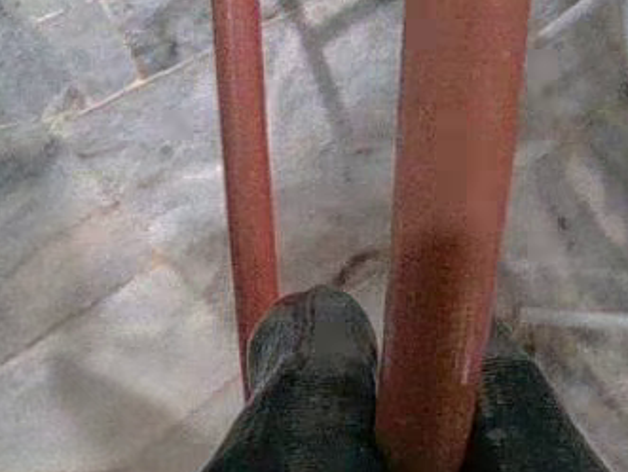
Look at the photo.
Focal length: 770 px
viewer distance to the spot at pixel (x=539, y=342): 39.2 inches
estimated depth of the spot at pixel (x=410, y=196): 2.5 inches
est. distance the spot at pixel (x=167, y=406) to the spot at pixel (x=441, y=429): 29.2 inches
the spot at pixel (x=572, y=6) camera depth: 40.8 inches
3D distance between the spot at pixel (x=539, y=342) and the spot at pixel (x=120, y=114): 23.5 inches
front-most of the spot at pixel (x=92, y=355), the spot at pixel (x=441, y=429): The spot at pixel (x=441, y=429)
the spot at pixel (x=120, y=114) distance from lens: 29.7 inches
